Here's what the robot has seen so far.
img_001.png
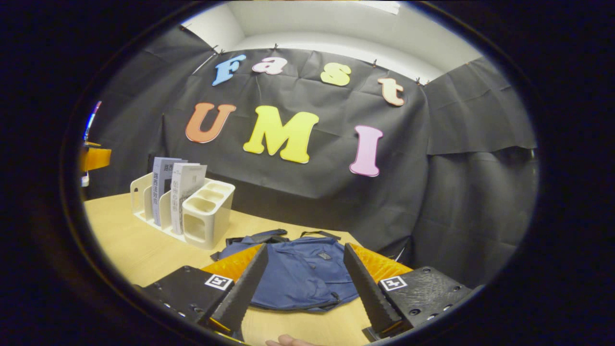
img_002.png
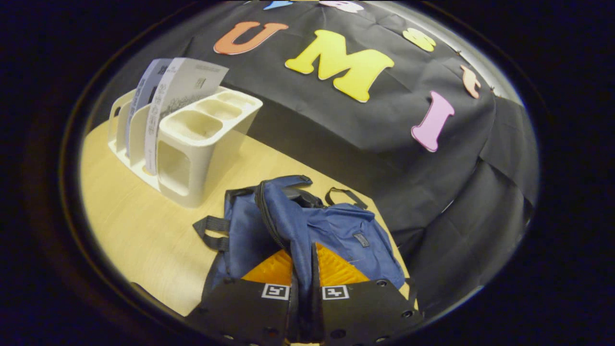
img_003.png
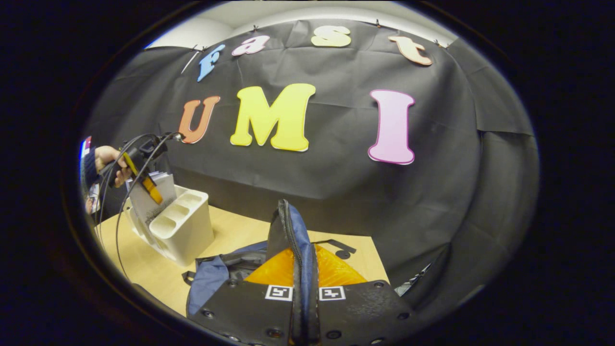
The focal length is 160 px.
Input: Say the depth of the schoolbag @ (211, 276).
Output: 328 mm.
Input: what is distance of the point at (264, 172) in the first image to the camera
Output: 758 mm.
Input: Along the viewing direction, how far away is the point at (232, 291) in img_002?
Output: 59 mm.
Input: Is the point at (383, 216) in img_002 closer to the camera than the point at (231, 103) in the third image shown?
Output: No.
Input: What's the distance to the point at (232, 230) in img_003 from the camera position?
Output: 581 mm.
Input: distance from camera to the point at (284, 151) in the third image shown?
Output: 551 mm.
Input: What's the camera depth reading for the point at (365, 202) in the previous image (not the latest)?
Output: 669 mm.
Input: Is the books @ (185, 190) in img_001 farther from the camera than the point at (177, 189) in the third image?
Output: No.
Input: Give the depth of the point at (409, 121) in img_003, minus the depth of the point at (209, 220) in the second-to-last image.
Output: 160 mm.
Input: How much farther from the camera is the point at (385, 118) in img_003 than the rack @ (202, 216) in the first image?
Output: 54 mm.
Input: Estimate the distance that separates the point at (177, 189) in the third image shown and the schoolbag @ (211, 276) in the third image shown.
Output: 380 mm.
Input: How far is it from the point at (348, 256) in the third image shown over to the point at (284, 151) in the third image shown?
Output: 490 mm.
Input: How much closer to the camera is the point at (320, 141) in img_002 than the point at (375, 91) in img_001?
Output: 170 mm.
